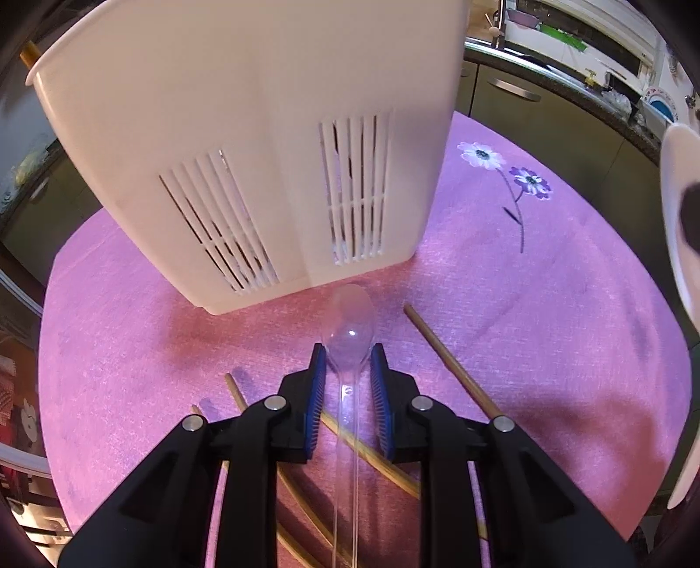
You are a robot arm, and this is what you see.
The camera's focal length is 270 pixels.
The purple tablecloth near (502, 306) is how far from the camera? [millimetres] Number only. 140
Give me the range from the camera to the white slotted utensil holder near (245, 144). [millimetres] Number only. 67
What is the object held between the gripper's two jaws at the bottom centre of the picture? It is a clear plastic spoon.
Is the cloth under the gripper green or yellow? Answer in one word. Purple
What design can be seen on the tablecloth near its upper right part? It has two flowers, one white and one purple, on thin dark stems.
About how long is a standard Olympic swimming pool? A standard Olympic swimming pool is 50 metres long.
